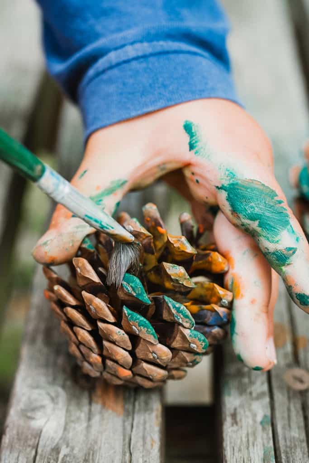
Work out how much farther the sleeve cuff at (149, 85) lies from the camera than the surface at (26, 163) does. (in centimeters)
8.0

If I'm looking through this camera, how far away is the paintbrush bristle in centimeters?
27.9

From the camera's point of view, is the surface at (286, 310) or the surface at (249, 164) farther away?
surface at (286, 310)

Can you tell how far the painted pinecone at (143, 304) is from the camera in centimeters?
27.9

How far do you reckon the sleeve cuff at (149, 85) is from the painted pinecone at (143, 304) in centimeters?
10.9

